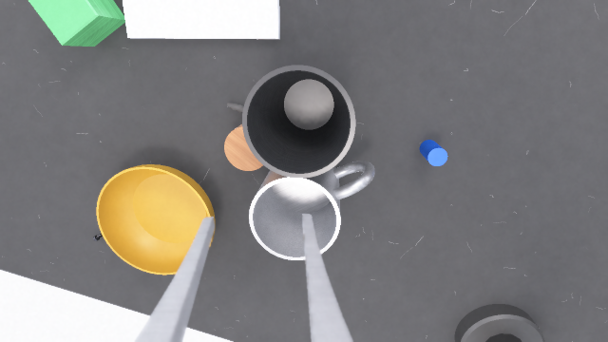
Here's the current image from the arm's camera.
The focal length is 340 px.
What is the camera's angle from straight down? approximately 19°
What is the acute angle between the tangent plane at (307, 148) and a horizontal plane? approximately 83°
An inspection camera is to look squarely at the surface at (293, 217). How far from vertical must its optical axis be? approximately 90°
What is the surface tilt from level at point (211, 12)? approximately 0°
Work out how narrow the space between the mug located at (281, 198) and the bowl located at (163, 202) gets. approximately 54 mm
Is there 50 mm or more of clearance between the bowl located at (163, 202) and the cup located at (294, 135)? yes
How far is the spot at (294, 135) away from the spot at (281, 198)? approximately 79 mm
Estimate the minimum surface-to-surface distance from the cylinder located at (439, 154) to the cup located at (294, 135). approximately 84 mm
